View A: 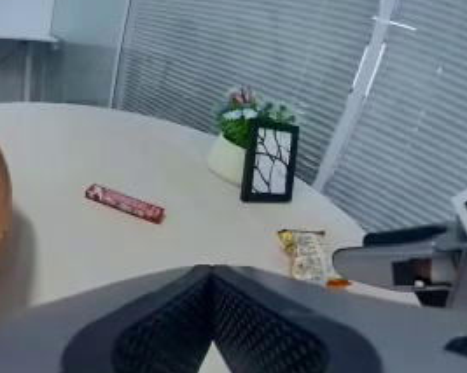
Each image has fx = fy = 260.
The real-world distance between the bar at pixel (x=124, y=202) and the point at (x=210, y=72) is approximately 67.7 centimeters.
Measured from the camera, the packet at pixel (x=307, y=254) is 34.9 centimeters away.
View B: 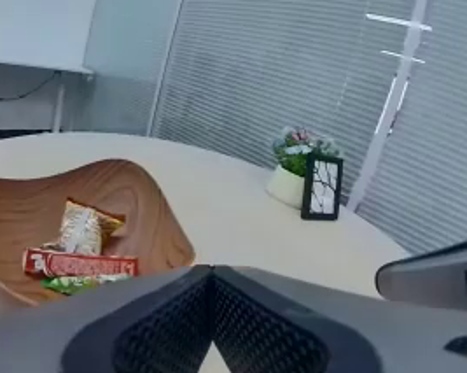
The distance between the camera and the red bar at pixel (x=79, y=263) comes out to 24.1 centimeters.
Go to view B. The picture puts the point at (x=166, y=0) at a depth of 118.5 centimeters.
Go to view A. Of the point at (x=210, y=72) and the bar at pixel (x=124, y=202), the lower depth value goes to the bar at pixel (x=124, y=202).
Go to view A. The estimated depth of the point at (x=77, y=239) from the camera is 28.8 centimeters.
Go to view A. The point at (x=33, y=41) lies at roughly 142.7 centimeters from the camera.
